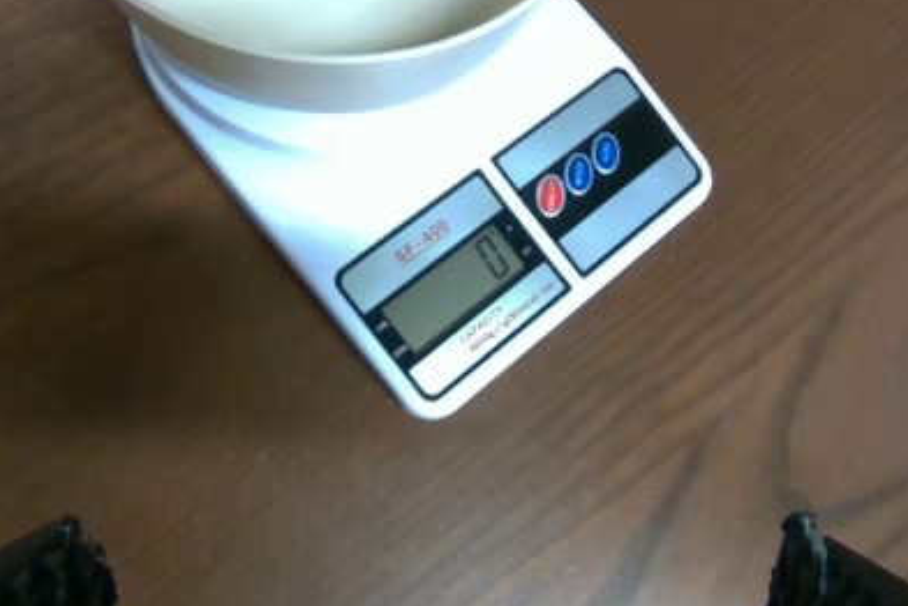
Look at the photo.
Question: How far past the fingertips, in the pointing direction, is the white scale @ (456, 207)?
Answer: 0.190 metres.

